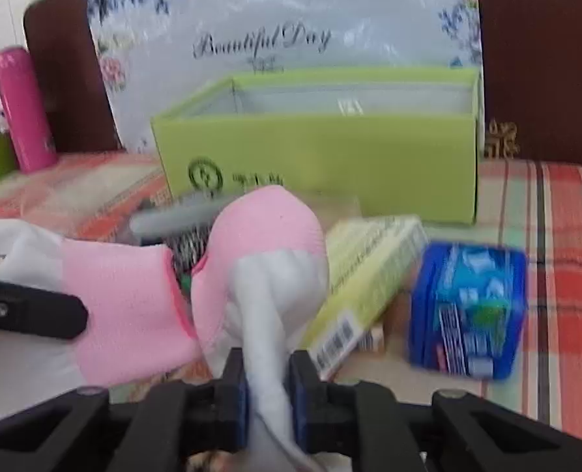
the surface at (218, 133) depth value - 39.5 cm
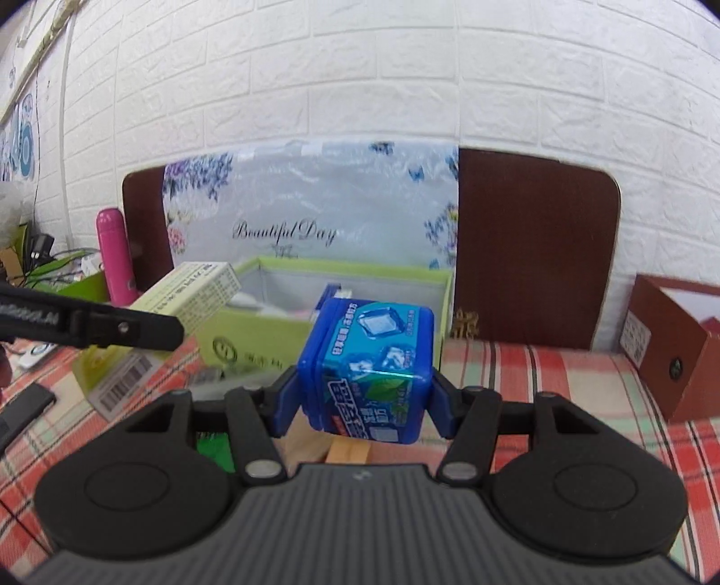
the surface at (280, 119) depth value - 42.5 cm
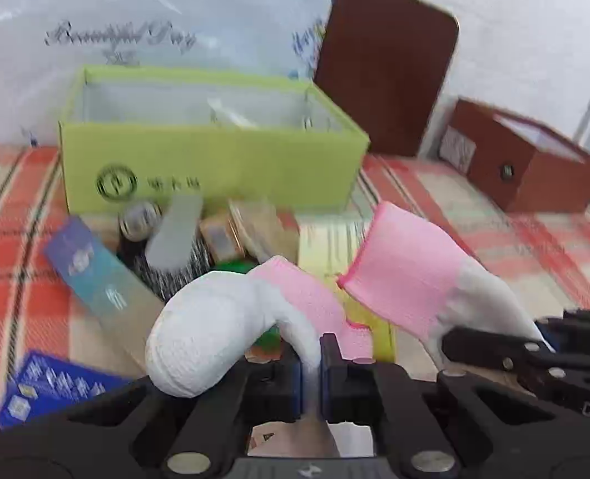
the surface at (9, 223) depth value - 29.6 cm
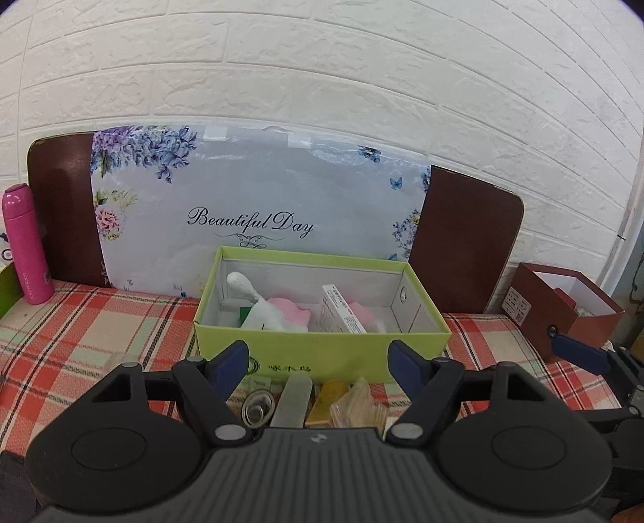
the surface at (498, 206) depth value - 42.1 cm
